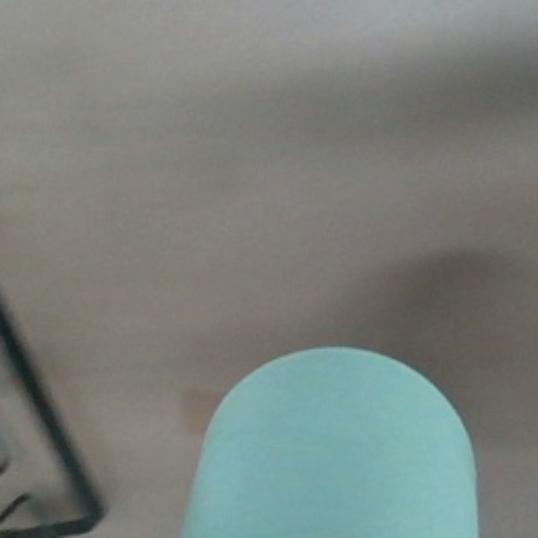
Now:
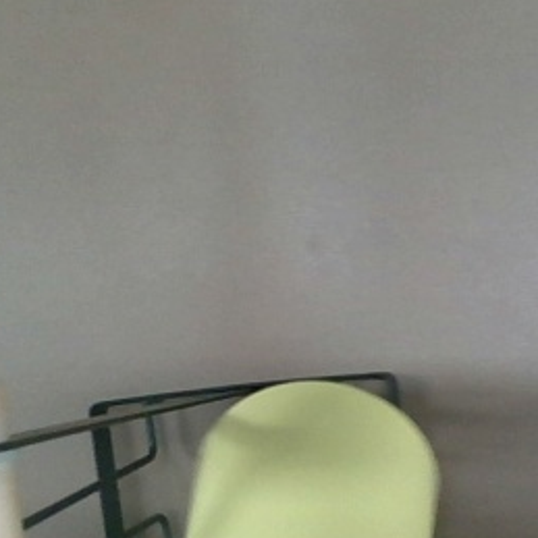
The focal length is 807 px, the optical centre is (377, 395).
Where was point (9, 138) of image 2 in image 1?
out of view
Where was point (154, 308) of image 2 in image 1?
out of view
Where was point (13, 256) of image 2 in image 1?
out of view
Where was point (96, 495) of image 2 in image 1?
out of view
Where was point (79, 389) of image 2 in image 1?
out of view
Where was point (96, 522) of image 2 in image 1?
out of view
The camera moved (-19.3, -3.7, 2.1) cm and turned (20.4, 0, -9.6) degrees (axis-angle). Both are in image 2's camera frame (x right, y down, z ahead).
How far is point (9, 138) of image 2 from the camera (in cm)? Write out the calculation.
Same point in image 1: out of view, so can't triangulate
Estimated depth ≈ 34.5 cm
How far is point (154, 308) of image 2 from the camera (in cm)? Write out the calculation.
Same point in image 1: out of view, so can't triangulate
Estimated depth ≈ 34.0 cm
